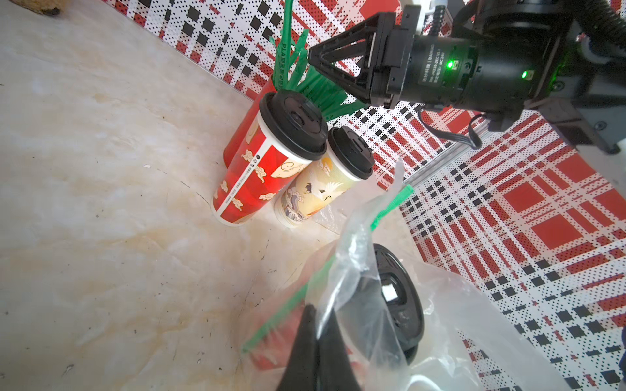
Is the spot at pixel (570, 372) or is the spot at pixel (73, 88) the farther one from the camera?
spot at pixel (570, 372)
How far from the camera would you say the spot at pixel (254, 255) is (inches)? Roughly is fine.
12
The spot at pixel (535, 247) — depth (inches)? Roughly is fine.
24
The spot at pixel (77, 257) is less than 20 inches from camera, true? Return a boolean.
True
Estimate how far from the lens the spot at pixel (513, 38) is. Give it in inches. Roughly is fine.
7
I'd like the distance from the camera to the spot at pixel (563, 280). Give it in inches. Roughly is fine.
21
